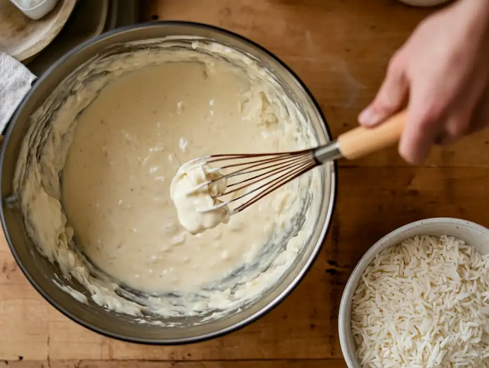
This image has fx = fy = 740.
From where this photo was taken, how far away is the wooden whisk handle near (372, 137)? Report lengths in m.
0.524 m

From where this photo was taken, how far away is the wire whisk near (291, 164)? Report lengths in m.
0.606 m

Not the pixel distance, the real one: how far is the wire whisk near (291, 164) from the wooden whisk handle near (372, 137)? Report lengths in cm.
9.9 cm

